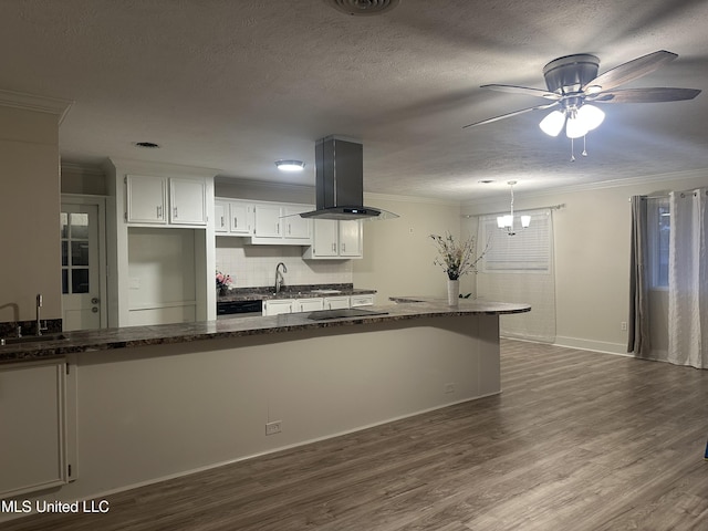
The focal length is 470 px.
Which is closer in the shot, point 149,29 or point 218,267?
point 149,29

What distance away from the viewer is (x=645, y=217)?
6.26m

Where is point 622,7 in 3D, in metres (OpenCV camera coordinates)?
(1.14, -1.10, 2.02)

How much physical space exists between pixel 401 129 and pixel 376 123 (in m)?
0.27

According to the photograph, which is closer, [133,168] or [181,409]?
[181,409]

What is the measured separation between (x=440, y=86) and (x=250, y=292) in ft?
14.1

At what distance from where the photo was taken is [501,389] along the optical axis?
4.93 meters

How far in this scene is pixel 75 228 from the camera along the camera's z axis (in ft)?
16.8

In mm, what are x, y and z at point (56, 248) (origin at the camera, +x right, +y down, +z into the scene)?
(-1980, -114, 3166)

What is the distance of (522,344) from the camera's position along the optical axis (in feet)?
24.8

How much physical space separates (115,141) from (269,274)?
2.94 meters

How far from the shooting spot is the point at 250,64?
8.45ft

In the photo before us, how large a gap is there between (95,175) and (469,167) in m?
4.30

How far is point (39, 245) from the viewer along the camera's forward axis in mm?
3107

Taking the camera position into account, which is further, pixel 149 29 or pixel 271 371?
pixel 271 371

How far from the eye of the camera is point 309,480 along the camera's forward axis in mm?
2965

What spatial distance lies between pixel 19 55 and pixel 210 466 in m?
2.63

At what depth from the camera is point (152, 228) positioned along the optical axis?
5.60 metres

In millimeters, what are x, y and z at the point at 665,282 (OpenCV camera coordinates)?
(4062, 224, 6195)

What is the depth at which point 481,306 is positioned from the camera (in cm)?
469

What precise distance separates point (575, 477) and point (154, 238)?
494cm

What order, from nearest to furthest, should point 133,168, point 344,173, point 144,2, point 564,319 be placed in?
point 144,2 < point 344,173 < point 133,168 < point 564,319

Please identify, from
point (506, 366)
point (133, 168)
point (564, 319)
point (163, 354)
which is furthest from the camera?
point (564, 319)
